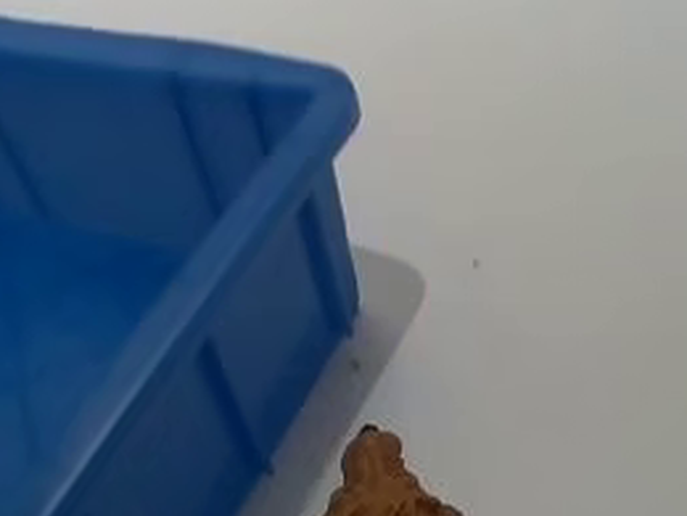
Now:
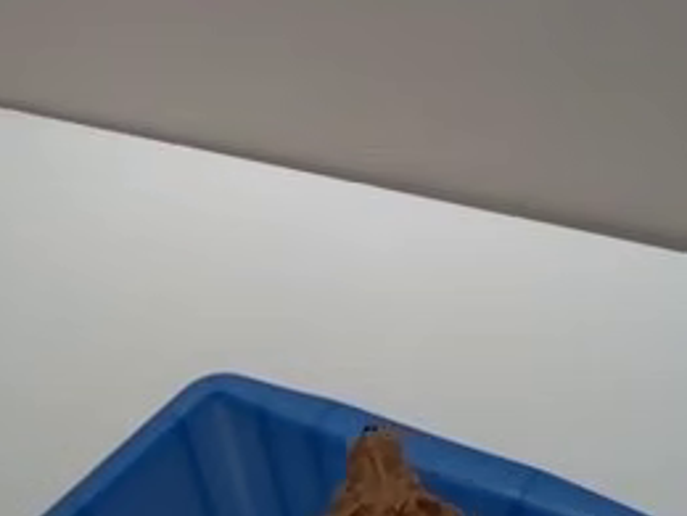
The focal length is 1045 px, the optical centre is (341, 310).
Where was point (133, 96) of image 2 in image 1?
out of view
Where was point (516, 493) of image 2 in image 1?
[170, 66]
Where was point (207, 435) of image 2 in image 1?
out of view
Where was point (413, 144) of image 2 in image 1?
out of view
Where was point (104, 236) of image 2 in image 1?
out of view
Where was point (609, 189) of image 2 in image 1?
out of view
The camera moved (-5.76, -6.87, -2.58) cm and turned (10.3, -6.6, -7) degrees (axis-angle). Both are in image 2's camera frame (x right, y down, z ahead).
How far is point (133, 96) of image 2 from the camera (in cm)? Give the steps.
Same point in image 1: out of view, so can't triangulate
Depth ≈ 69.7 cm
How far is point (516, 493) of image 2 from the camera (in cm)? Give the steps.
Same point in image 1: (170, 66)
Lens distortion: small
With the camera's turn undone = (170, 66) rotated by (-10.3, 6.6, 7) degrees = (313, 248)
Shift in y = 248 − 493 = -245 px
Pixels from centre = 248 − 310 = -62 px
Depth = (focal length × move down − pixels from centre × move ahead) ÷ shift = (1045 × (-6.87) − (-62) × (-2.58)) ÷ (-245) = (-7179.15 − 159.96) ÷ (-245) = -7339.11 ÷ (-245) = 30.0 cm
